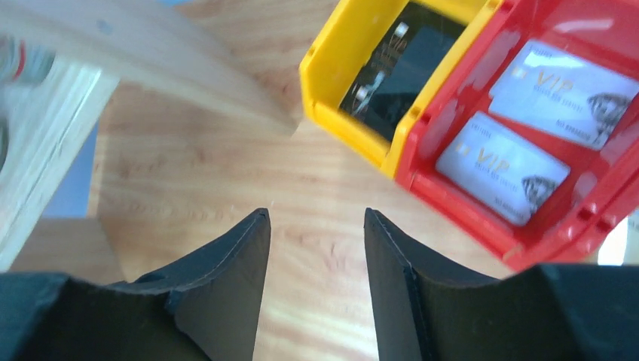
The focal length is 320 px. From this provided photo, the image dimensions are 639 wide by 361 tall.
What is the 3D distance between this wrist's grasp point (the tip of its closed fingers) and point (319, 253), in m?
0.216

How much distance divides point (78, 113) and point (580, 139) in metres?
0.367

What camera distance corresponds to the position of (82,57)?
0.622 ft

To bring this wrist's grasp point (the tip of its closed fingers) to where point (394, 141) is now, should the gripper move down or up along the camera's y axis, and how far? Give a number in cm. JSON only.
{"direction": "up", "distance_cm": 4.8}

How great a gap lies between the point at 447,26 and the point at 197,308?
13.01 inches

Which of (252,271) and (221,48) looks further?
(221,48)

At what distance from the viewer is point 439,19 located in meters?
0.308

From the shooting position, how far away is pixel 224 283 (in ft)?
0.262

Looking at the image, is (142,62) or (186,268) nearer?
(186,268)

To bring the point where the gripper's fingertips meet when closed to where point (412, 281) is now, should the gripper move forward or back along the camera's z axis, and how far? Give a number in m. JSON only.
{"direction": "back", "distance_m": 0.077}

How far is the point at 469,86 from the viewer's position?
251 millimetres

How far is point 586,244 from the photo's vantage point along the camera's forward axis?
18.5 cm

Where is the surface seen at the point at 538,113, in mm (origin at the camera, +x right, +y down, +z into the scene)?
(183, -53, 263)

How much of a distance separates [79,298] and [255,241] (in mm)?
80

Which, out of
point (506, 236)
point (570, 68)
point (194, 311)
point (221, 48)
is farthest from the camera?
point (221, 48)

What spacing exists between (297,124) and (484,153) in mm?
204

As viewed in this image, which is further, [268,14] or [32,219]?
[268,14]

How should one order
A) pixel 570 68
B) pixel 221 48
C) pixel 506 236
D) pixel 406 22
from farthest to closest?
pixel 221 48 > pixel 406 22 > pixel 570 68 > pixel 506 236

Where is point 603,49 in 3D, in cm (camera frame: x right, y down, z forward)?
(21.8, -9.8, 24.3)

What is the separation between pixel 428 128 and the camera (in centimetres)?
23.5

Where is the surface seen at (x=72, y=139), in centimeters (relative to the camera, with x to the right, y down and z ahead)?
(-17.1, -2.8, 22.5)

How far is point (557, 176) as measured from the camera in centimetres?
25.2

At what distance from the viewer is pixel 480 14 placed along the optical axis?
0.736 feet

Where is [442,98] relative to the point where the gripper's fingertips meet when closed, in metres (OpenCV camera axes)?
(0.096, -0.075, 0.081)

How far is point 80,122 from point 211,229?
0.800 ft

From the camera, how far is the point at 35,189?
238mm

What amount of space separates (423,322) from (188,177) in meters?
0.455
